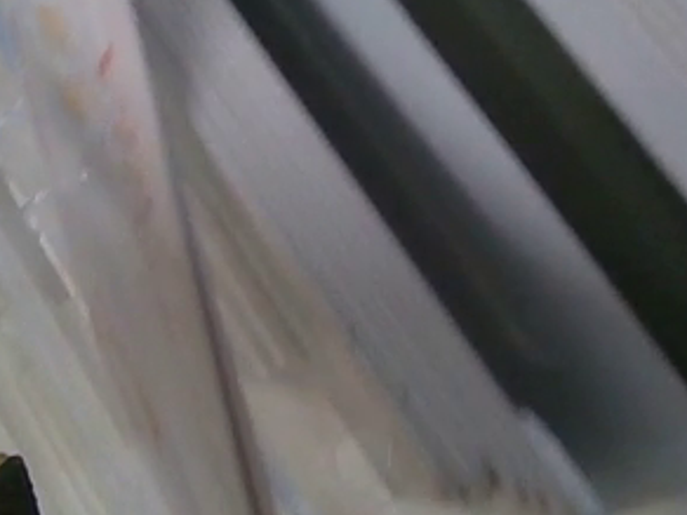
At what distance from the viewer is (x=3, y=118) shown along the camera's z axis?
0.186 metres

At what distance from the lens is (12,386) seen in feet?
0.586

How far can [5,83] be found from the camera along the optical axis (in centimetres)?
18.7

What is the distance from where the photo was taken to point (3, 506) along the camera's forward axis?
0.092 m

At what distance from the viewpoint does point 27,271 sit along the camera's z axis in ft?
0.594

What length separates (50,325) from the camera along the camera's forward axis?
0.588ft
